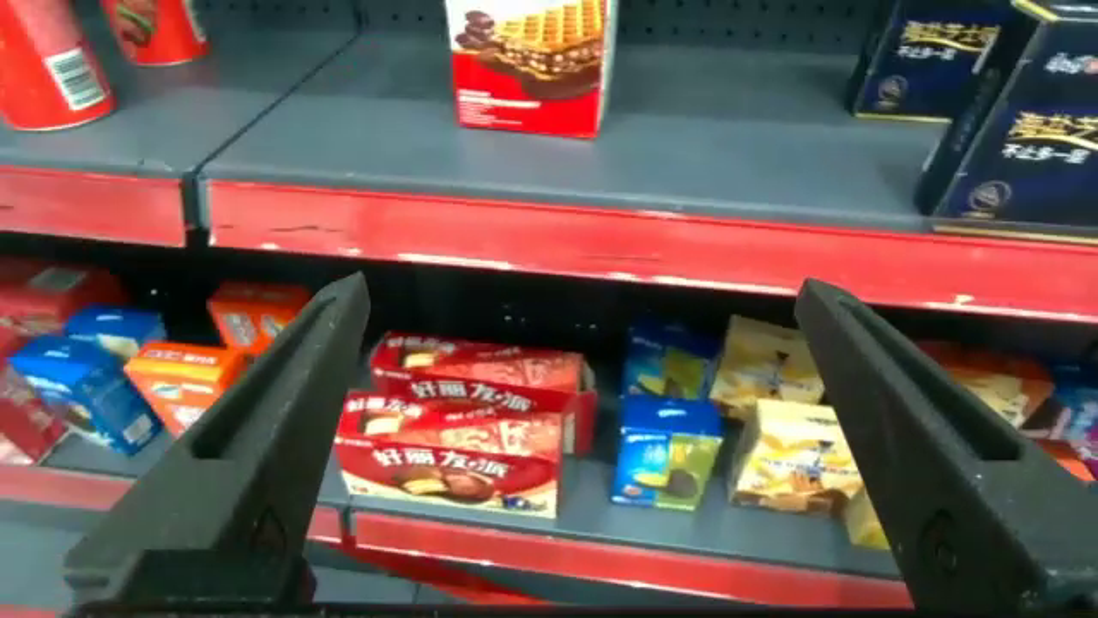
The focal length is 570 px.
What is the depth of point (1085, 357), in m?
0.65
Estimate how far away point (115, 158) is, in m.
0.35
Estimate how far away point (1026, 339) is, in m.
0.66
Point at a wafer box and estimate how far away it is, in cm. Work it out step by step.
Pixel: (529, 66)
Opposite edges: (453, 69), (608, 69)
Span in pixels = 608 − 453 = 155 px
True span ≈ 10.2 cm
Distance from the camera = focal length × true span / span in pixels = 570 × 10.2 / 155 = 37.5 cm
